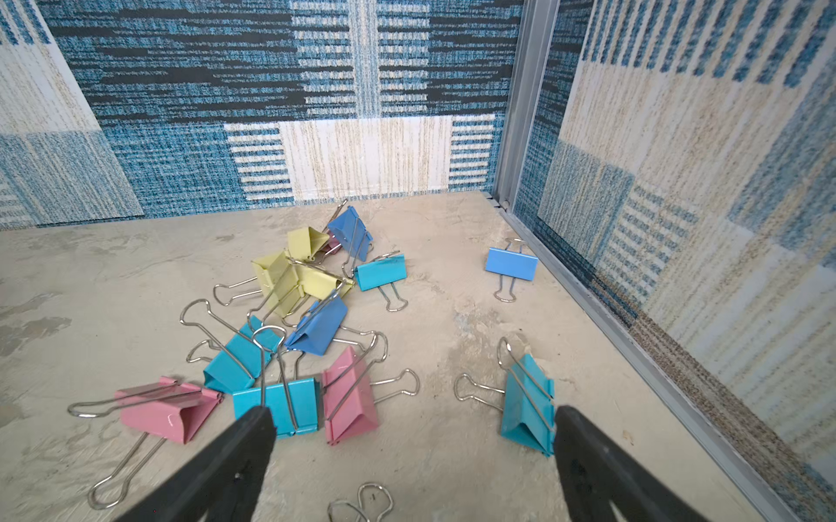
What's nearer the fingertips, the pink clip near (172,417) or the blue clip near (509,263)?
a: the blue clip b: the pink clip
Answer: b
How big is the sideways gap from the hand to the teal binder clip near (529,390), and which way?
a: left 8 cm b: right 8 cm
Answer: b
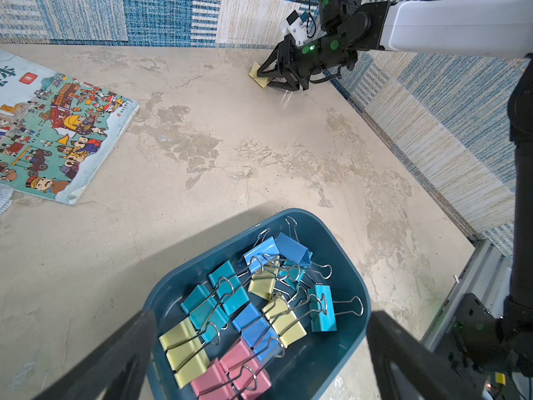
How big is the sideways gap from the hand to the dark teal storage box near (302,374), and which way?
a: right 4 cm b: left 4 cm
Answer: a
